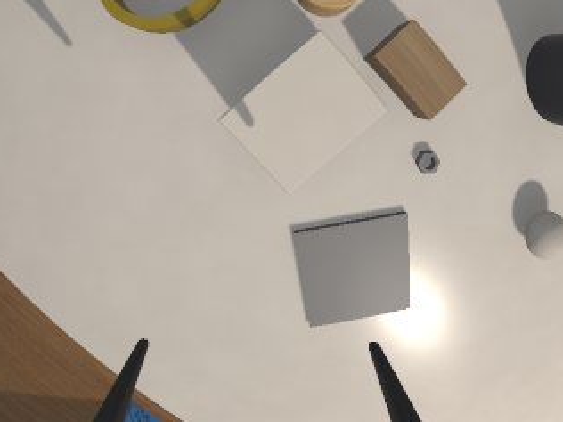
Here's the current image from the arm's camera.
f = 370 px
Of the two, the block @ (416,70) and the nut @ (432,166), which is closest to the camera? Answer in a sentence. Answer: Between the block @ (416,70) and the nut @ (432,166), the one that comes first in depth is the block.
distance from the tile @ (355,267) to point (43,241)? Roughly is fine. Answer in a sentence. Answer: A string stretched from the tile @ (355,267) to point (43,241) would measure 28cm.
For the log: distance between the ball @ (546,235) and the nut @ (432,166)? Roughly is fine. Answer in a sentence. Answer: The Euclidean distance from the ball @ (546,235) to the nut @ (432,166) measures 12cm.
